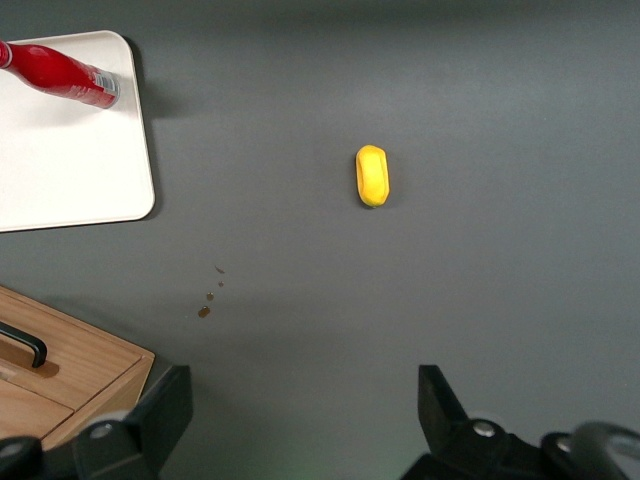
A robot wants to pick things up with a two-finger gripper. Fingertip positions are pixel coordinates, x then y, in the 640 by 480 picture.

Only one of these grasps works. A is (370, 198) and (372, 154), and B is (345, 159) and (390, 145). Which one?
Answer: B

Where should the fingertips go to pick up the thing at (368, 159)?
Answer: [[349, 179], [393, 173]]

